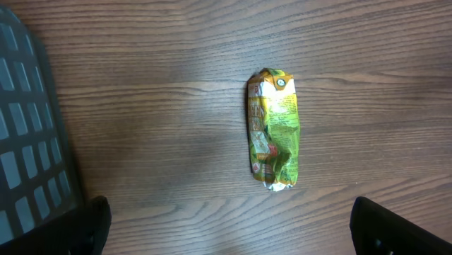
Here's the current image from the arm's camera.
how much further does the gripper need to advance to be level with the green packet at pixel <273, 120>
~0.165 m

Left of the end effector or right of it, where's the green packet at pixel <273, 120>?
right

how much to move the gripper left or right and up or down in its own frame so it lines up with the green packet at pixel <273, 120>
right by 0.053 m / down by 0.034 m

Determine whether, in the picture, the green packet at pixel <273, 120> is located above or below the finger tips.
above

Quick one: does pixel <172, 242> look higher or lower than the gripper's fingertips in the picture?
lower

